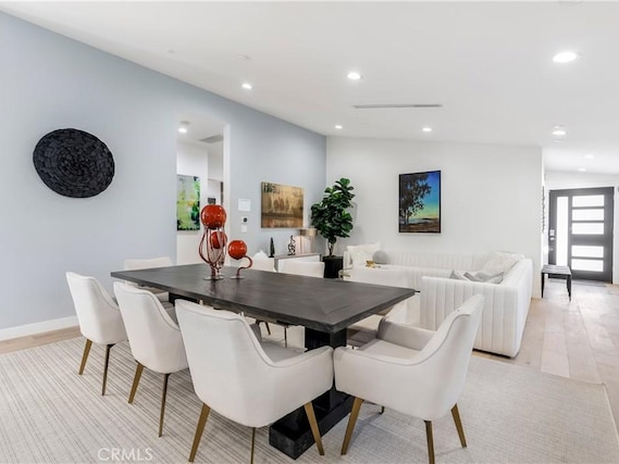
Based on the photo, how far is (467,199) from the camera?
635 centimetres

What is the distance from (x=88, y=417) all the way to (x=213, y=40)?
11.0 feet

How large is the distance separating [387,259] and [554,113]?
3471mm

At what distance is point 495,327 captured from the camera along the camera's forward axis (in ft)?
10.6

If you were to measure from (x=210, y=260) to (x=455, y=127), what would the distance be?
4.28 metres

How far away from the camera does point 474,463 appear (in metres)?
1.75

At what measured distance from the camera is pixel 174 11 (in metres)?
2.98

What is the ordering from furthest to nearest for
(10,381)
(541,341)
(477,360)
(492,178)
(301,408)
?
(492,178) → (541,341) → (477,360) → (10,381) → (301,408)

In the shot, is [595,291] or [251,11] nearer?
[251,11]

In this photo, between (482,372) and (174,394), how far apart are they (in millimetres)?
2375

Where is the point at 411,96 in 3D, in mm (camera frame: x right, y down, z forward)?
(1199, -1601, 4144)

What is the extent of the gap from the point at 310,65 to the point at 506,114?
244 cm

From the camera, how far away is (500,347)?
3205mm

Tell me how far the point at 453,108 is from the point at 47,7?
14.4 feet

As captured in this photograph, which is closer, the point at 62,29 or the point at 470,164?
the point at 62,29

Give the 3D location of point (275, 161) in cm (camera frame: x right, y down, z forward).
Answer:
(-63, -131, 644)

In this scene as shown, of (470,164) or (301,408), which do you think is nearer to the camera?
(301,408)

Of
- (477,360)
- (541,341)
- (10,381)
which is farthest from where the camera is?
(541,341)

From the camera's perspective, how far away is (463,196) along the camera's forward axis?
6.38 metres

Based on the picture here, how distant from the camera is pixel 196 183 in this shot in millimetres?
7038

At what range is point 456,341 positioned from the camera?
153cm

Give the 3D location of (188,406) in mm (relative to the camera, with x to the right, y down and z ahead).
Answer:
(-782, 1132, 2231)

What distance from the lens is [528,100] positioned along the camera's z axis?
3676mm
